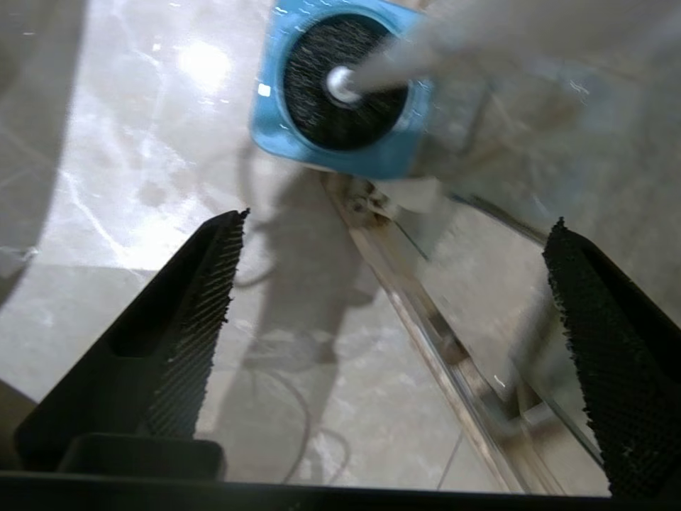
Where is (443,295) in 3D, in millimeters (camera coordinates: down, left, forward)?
(21, -55, 246)

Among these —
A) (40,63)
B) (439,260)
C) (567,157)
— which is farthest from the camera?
(567,157)

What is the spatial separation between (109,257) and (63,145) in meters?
0.113

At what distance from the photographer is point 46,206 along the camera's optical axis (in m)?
0.438

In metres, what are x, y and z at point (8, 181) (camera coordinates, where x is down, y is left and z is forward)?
(-0.068, 0.306, 0.427)

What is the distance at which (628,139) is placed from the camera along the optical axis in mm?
477

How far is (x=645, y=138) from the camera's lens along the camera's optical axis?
1.571 ft

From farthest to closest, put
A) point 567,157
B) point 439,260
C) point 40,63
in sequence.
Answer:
point 567,157
point 40,63
point 439,260

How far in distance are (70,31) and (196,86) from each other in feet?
0.354

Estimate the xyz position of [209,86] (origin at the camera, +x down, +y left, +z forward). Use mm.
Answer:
(-154, 119, 421)

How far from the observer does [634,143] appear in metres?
0.479

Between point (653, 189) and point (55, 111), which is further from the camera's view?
point (653, 189)

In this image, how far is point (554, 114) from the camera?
450 mm

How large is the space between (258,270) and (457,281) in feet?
0.961

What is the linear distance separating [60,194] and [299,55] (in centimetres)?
30.3

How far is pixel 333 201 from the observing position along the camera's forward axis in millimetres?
457

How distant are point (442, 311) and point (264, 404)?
1.186 feet

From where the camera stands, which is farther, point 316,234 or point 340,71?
point 316,234

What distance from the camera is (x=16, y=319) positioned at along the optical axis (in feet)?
1.547

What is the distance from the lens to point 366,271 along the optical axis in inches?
19.70

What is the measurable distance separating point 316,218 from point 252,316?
129 millimetres

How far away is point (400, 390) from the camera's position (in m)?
0.562
